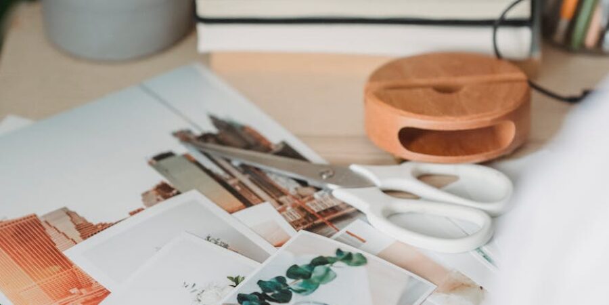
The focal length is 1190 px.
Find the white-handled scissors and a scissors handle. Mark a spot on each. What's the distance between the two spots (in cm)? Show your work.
White-handled scissors: at (398, 179), depth ≈ 72.3 cm
Scissors handle: at (473, 174), depth ≈ 73.3 cm
Difference in the image plane ≈ 4.7 cm
Depth difference = 73.3 - 72.3 = 1.0 cm
Total distance = sqrt(difference in the image plane^2 + depth difference^2) = sqrt(4.7^2 + 1.0^2) = 4.8 cm
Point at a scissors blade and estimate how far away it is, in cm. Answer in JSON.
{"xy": [290, 166], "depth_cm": 74.4}
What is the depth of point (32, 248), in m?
0.689
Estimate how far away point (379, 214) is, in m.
0.700
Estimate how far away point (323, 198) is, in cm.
72.8
